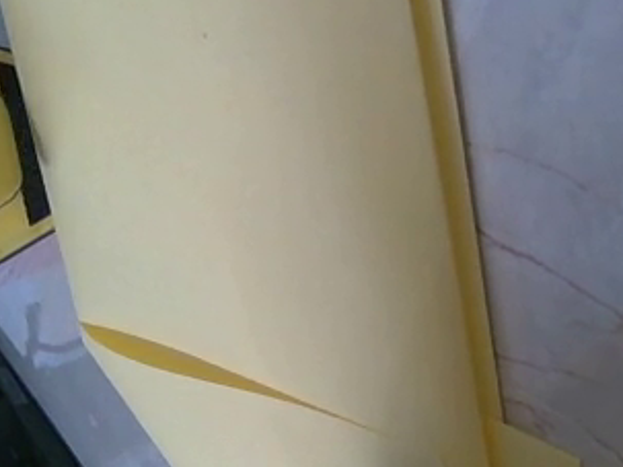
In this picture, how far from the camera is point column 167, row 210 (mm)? 112 mm
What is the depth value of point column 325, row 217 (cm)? 8.1 cm
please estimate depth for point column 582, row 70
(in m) 0.057 m
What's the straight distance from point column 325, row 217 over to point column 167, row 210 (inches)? 1.5 in
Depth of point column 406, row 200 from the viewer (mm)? 71 mm
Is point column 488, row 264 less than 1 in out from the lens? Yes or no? no
